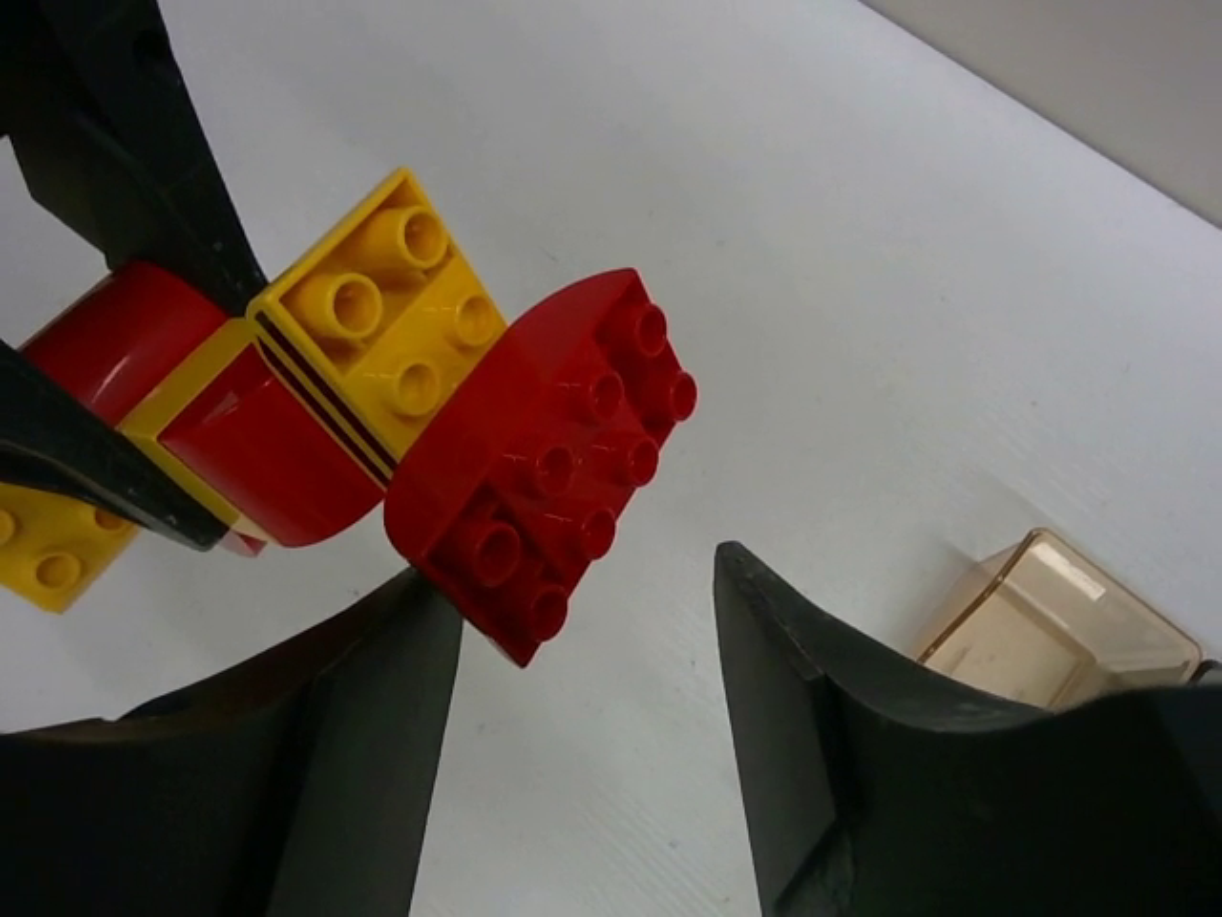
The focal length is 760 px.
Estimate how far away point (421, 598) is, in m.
0.120
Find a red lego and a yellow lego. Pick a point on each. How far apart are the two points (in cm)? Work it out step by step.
Red lego: at (516, 486), depth ≈ 11.5 cm
Yellow lego: at (384, 316), depth ≈ 11.8 cm
Offset in the image plane ≈ 3.4 cm
Depth offset = 11.8 − 11.5 = 0.3 cm
Straight-line distance = √(offset in the image plane² + depth offset²) = √(3.4² + 0.3²) = 3.4 cm
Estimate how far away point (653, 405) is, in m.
0.138
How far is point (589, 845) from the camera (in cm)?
34.7
